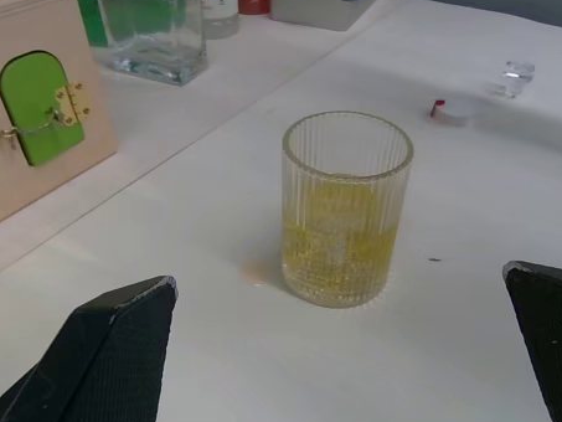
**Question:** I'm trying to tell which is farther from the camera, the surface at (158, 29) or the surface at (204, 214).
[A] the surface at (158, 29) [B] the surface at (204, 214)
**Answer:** [A] the surface at (158, 29)

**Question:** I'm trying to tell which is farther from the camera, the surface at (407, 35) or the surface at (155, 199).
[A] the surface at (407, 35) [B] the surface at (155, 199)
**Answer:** [A] the surface at (407, 35)

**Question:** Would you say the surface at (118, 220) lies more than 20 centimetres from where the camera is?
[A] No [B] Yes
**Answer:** [B] Yes

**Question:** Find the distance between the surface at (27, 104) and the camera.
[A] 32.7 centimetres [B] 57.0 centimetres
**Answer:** [A] 32.7 centimetres

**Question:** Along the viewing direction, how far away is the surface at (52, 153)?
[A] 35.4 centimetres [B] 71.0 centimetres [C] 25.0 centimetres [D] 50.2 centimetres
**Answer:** [A] 35.4 centimetres

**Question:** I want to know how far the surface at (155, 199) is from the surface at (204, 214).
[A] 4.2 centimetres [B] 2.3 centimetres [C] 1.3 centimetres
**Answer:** [A] 4.2 centimetres

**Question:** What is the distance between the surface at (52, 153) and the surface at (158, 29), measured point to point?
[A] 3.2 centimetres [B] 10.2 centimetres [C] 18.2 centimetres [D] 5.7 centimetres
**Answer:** [C] 18.2 centimetres

